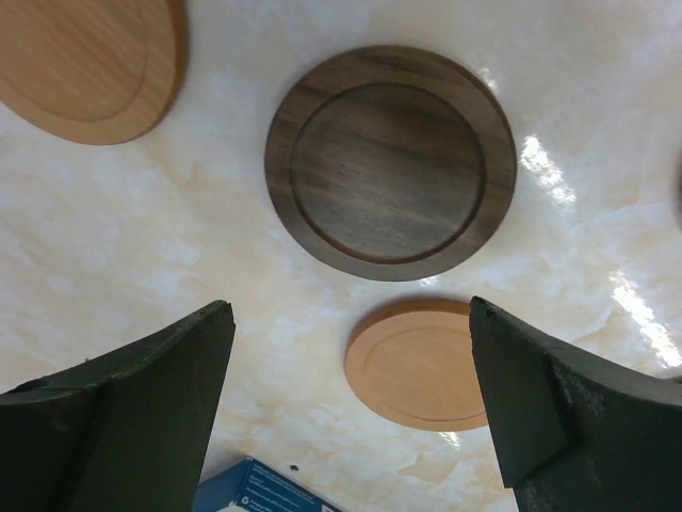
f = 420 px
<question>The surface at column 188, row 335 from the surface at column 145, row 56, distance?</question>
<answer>0.095 meters</answer>
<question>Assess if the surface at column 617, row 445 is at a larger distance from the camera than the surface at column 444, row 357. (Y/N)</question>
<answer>N</answer>
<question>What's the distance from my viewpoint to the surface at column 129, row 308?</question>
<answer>0.224 meters</answer>
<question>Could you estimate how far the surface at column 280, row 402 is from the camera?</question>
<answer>0.250 meters</answer>
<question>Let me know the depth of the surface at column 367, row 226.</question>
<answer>0.165 meters</answer>
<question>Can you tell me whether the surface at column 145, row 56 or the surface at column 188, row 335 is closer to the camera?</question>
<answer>the surface at column 188, row 335</answer>
